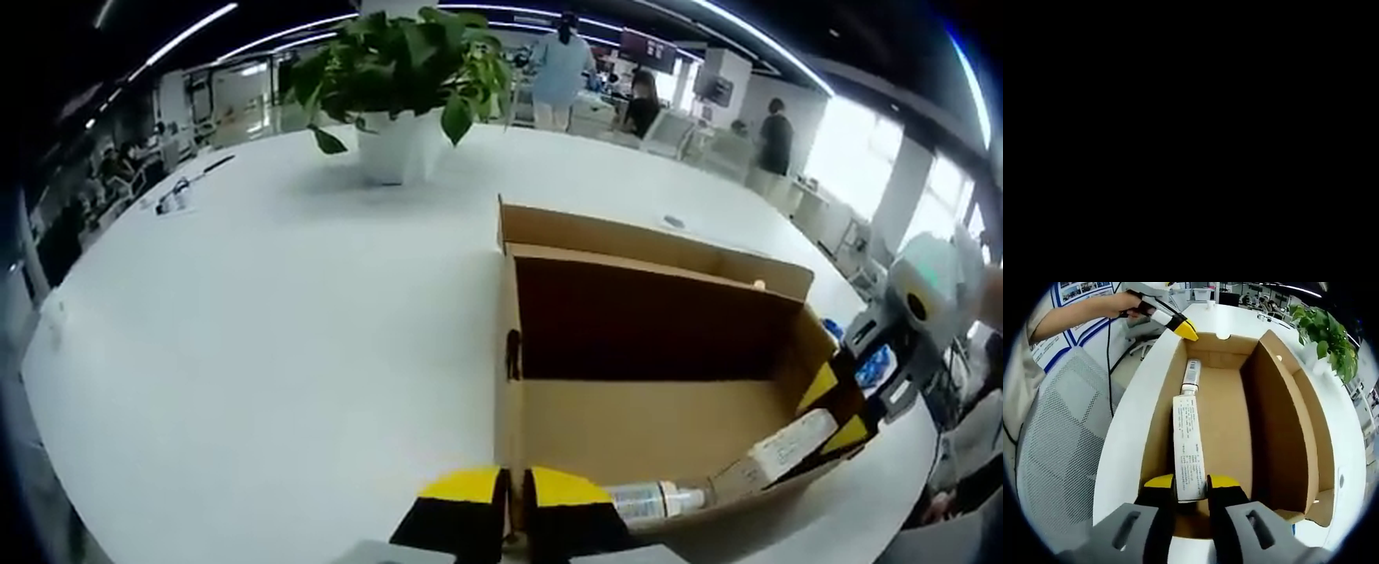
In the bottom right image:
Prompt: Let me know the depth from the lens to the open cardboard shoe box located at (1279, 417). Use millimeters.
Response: 138 millimeters

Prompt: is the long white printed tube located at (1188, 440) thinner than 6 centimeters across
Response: yes

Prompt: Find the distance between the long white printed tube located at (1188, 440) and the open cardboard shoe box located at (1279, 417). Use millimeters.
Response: 126 millimeters

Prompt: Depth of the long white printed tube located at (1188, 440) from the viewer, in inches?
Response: 5 inches

